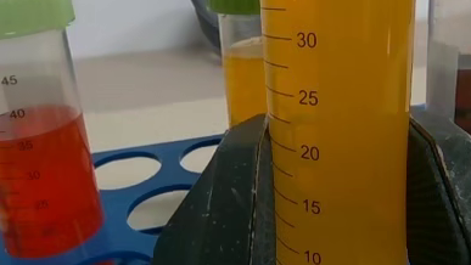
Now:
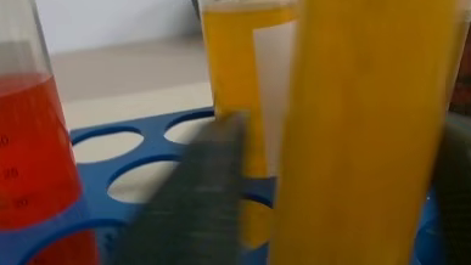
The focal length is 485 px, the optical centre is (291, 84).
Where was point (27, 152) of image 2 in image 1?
[56, 185]
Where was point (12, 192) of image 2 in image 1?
[41, 223]
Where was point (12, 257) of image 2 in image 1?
out of view
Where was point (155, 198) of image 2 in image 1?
on the gripper
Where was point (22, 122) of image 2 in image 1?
[52, 157]
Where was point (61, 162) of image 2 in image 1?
[86, 193]
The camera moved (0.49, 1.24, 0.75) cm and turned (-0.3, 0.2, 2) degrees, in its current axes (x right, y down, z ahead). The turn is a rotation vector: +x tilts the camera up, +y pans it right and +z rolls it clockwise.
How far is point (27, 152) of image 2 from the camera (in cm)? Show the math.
Same point in image 1: (56, 185)
Lens distortion: small
Without the rotation = (56, 185) rotated by (0.3, -0.2, -2) degrees = (58, 191)
Shift in y = 191 - 152 = 39 px
Pixels from centre = 191 - 84 = 107 px
Depth = (focal length × move down - pixels from centre × move ahead) / shift = (485 × 1.24 - 107 × 0.75) / 39 = (601.4 - 80.25) / 39 = 521.15 / 39 = 13.4 cm
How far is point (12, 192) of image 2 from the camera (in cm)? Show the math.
Same point in image 1: (41, 223)
Lens distortion: small
Without the rotation = (41, 223) rotated by (0.3, -0.2, -2) degrees = (44, 229)
Shift in y = 229 - 192 = 37 px
Pixels from centre = 229 - 84 = 145 px
Depth = (focal length × move down - pixels from centre × move ahead) / shift = (485 × 1.24 - 145 × 0.75) / 37 = (601.4 - 108.75) / 37 = 492.65 / 37 = 13.3 cm
